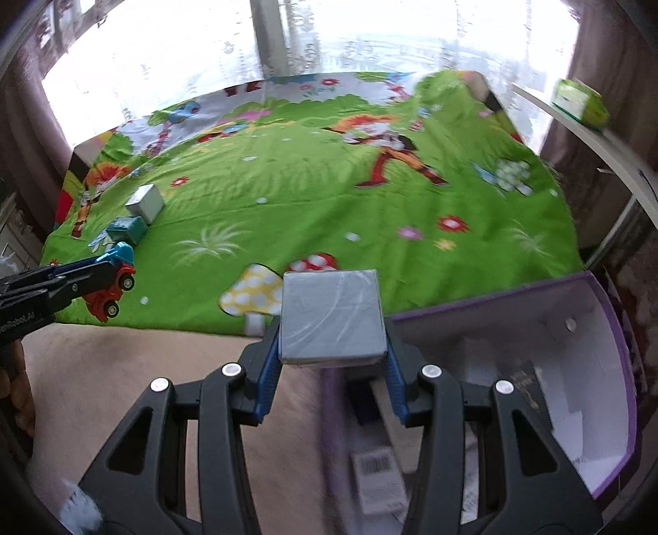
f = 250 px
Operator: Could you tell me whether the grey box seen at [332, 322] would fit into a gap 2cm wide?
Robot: No
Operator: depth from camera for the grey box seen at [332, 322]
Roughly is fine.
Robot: 4in
